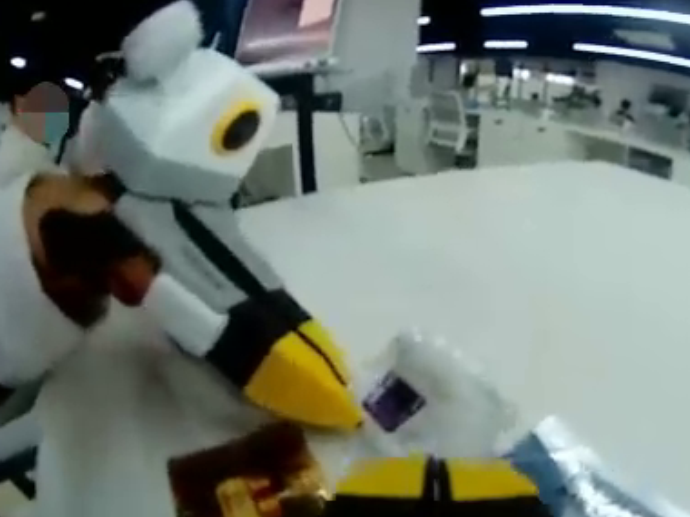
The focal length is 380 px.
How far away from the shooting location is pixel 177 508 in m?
0.122

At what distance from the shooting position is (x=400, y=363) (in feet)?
0.464

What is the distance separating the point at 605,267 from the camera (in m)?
0.283

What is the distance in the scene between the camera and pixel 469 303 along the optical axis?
0.810ft

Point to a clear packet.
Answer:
[423, 390]

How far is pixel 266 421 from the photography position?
16.7 cm

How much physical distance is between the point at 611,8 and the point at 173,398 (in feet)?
17.285

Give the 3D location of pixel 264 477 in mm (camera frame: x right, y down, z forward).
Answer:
(-38, 87, 136)

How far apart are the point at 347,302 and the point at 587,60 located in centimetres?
536.1

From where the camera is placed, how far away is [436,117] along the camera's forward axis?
3241 millimetres

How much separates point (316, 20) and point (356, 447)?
2.030 ft

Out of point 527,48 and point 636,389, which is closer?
point 636,389

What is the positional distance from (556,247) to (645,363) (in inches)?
7.01

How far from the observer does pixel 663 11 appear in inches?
98.50

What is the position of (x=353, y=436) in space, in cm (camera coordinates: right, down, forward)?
(0.1, 7.8, 15.6)

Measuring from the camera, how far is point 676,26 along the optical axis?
2.636 m

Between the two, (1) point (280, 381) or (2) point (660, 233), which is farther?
(2) point (660, 233)

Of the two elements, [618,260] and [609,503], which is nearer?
[609,503]
